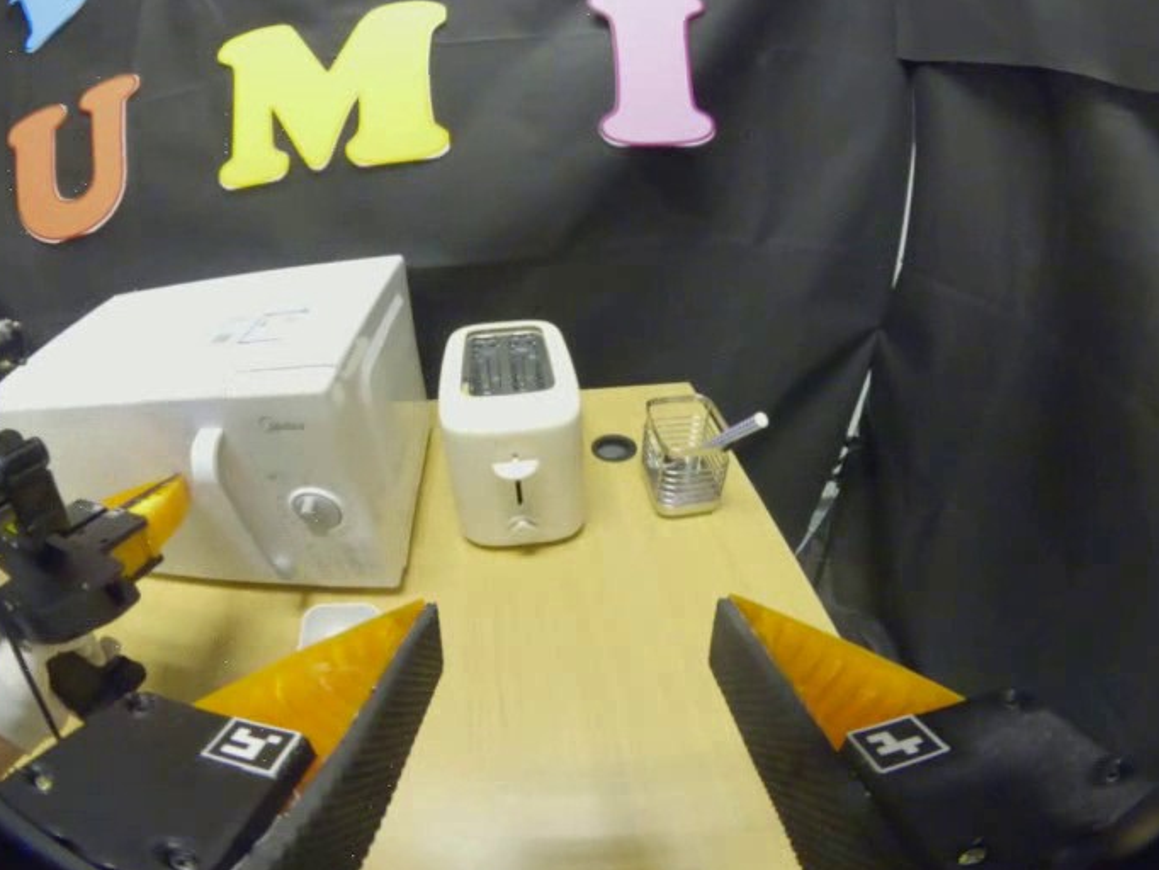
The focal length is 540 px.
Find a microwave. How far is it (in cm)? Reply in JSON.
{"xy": [243, 422], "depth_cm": 32.9}
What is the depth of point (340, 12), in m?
0.566
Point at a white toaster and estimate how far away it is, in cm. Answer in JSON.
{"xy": [512, 430], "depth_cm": 44.0}
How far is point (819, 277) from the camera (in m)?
0.841
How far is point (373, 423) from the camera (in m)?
0.410
